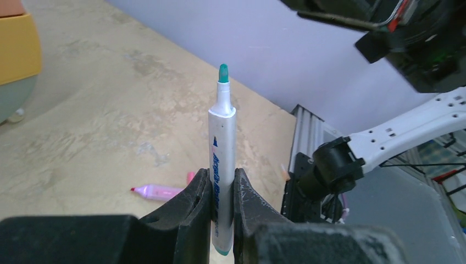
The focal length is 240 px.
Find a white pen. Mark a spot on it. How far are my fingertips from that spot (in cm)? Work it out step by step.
Where the fingertips would meet: at (224, 172), depth ~ 14.8 cm
White pen: at (222, 112), depth ~ 10.0 cm
Forward = object depth - fingertip depth = 10.0 - 14.8 = -4.8 cm
Right of the fingertips ~ 0.1 cm
Down from the fingertips ~ -3.3 cm
Distance = sqrt(forward**2 + right**2 + down**2) = sqrt((-4.8)**2 + 0.1**2 + (-3.3)**2) = 5.8 cm
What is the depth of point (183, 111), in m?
0.51
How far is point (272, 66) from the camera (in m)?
0.66
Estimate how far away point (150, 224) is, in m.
0.07
